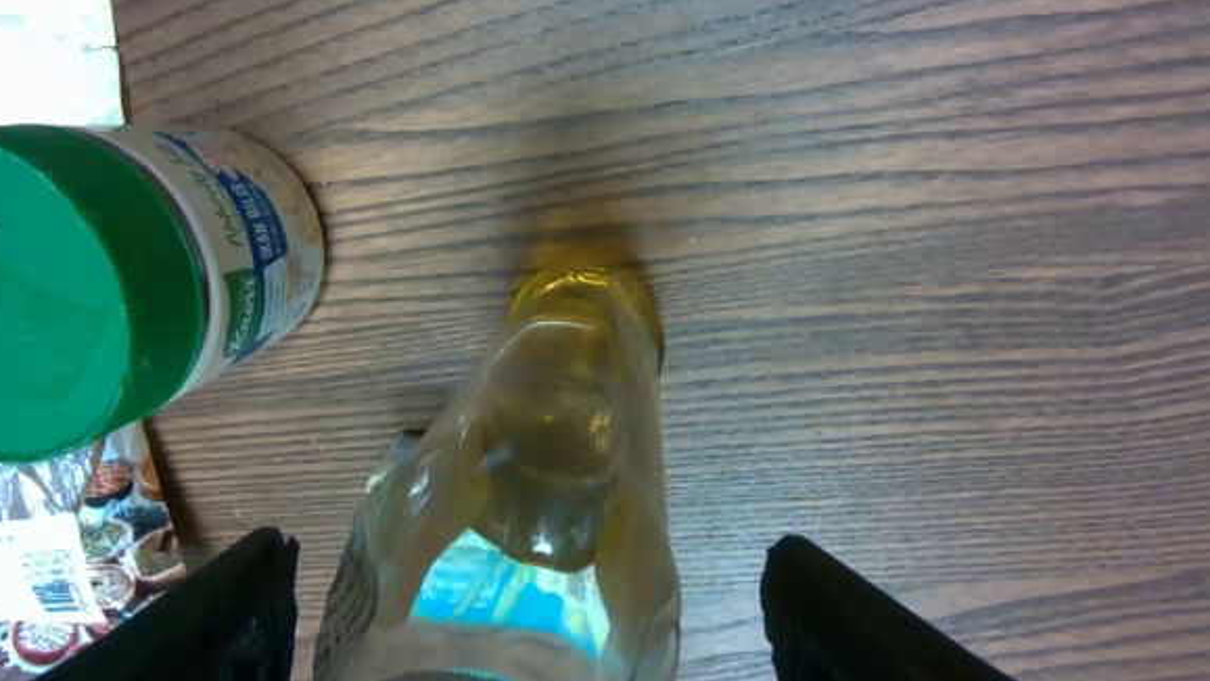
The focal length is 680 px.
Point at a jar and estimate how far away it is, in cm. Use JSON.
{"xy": [105, 253], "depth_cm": 12.2}
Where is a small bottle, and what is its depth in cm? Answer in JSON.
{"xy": [504, 588], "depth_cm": 7.0}
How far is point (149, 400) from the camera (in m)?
0.138
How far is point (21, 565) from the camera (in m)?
0.206
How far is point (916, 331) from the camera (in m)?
0.187
